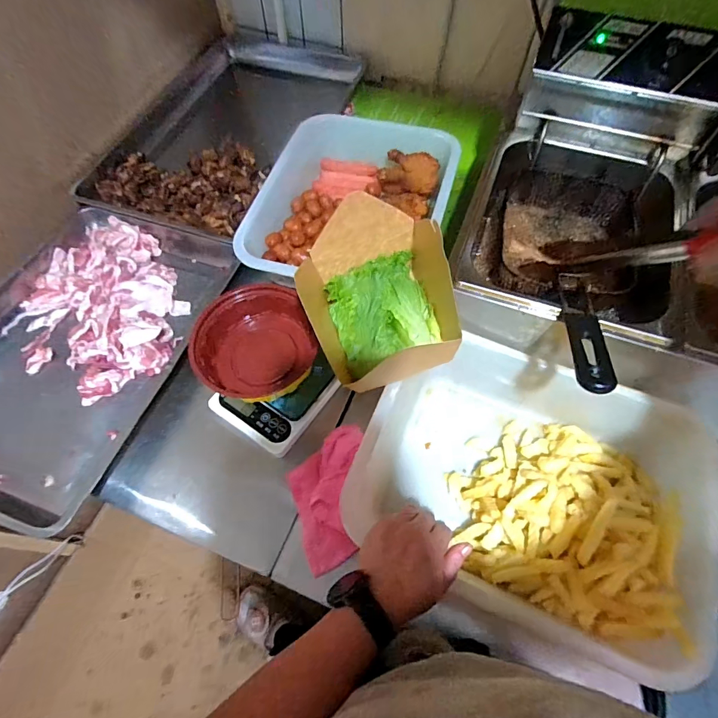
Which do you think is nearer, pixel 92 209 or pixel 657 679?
pixel 657 679

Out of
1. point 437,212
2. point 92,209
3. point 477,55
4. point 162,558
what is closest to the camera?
point 437,212

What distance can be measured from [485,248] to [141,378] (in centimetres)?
54.3

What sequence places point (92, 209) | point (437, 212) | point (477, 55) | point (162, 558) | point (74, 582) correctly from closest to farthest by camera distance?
point (437, 212)
point (92, 209)
point (477, 55)
point (74, 582)
point (162, 558)

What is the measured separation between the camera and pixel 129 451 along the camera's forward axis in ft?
1.894

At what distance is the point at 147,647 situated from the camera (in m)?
1.194

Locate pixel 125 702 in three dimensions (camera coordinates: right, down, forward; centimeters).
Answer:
(-63.3, 93.1, 115.4)

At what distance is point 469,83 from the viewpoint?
913 mm

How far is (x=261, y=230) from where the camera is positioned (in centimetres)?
68.7

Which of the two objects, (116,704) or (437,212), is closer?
(437,212)

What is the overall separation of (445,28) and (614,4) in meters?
0.322

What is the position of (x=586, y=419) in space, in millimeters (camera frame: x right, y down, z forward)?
(303, 80, 565)

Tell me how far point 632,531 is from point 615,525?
0.64 inches

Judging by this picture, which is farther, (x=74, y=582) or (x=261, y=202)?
(x=74, y=582)

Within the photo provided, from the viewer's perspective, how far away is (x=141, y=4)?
847 mm

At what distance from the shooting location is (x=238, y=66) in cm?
101.8

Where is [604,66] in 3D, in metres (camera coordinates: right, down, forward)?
(0.326, -0.388, 0.564)

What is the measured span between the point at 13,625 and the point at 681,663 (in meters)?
1.338

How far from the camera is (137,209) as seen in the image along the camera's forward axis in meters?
0.776

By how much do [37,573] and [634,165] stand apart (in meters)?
1.482

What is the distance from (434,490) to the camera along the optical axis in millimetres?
555

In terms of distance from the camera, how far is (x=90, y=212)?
752 millimetres

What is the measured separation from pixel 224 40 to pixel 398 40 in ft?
1.319
